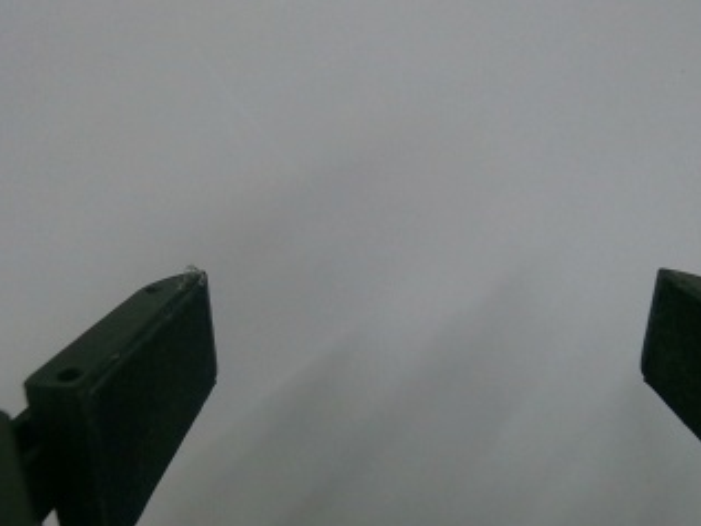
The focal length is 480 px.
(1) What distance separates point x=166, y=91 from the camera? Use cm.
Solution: It's about 19.7 cm away.
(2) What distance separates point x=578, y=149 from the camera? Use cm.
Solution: It's about 16.4 cm away.
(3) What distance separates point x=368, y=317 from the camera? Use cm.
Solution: It's about 13.9 cm away.
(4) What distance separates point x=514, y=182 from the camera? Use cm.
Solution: It's about 15.9 cm away.
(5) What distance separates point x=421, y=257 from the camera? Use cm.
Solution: It's about 14.7 cm away.
